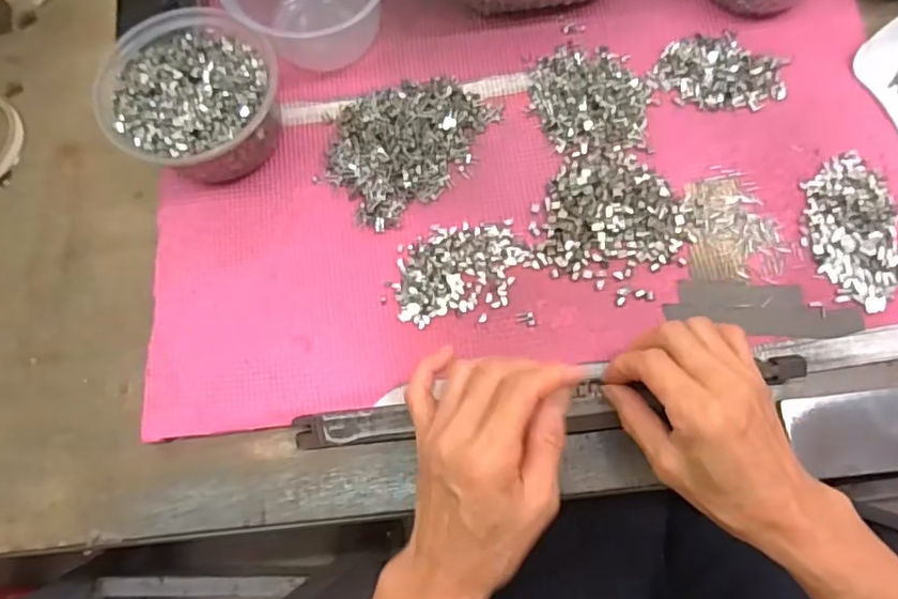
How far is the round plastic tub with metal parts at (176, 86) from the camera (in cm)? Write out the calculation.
Edges: (94, 100), (279, 100)
Actual size ≈ 12.9 cm
Size in the image = 279 - 94 = 185 px
Focal length ≈ 620 px
Distance = focal length · actual size / size in the image = 620 · 12.9 / 185 = 43.2 cm
